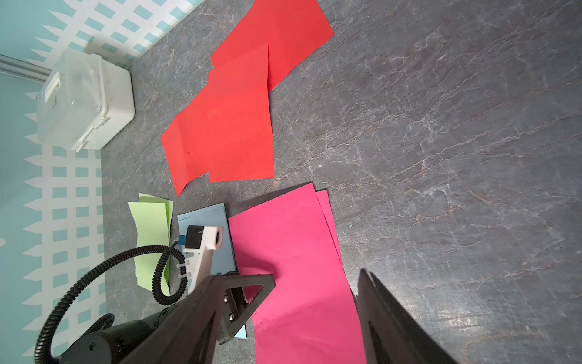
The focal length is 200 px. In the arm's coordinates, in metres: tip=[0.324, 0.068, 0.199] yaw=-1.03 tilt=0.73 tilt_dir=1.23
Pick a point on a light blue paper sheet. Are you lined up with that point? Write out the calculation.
Light blue paper sheet: at (202, 217)
Spot straight below the gripper: (360, 229)
Offset right in the image ≈ -0.305 m
Offset up in the image ≈ -0.006 m (measured parallel to the ground, though from here the point appears above the landing spot)
Image right, in the arm's axes = (cos(yaw), sin(yaw)) = (cos(-1.03), sin(-1.03)) = (0.515, -0.857)
Image up, in the arm's axes = (-sin(yaw), cos(yaw)) = (0.857, 0.515)
Move = offset right × image right + offset up × image up = -0.305 × (0.515, -0.857) + (-0.006) × (0.857, 0.515) = (-0.162, 0.258) m
Target = tip + move = (0.324, 0.068) + (-0.162, 0.258) = (0.162, 0.326) m
Distance to move = √((-0.162)² + 0.258²) = 0.305 m
Lined up (within 0.02 m)? 0.305 ≥ 0.02, so no
